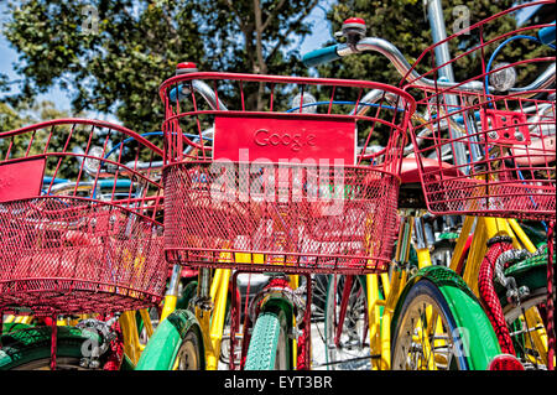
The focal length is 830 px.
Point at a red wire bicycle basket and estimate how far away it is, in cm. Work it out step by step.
Position in the image: (282, 172)
Endpoints: (164, 170), (399, 180)
Span in pixels = sqrt((399 - 164)**2 + (180 - 170)**2) = 235 px
Actual span ~ 39.4 cm
Distance = focal length * actual span / span in pixels = 830 * 39.4 / 235 = 139.2 cm
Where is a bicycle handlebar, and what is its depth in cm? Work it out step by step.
Position in the image: (390, 56)
Endpoints: (306, 53), (483, 87)
Span in pixels = sqrt((483 - 306)**2 + (87 - 53)**2) = 180 px
Actual span ~ 37.5 cm
Distance = focal length * actual span / span in pixels = 830 * 37.5 / 180 = 172.9 cm
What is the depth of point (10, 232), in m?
1.497
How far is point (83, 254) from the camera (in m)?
1.511
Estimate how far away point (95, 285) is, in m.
1.461
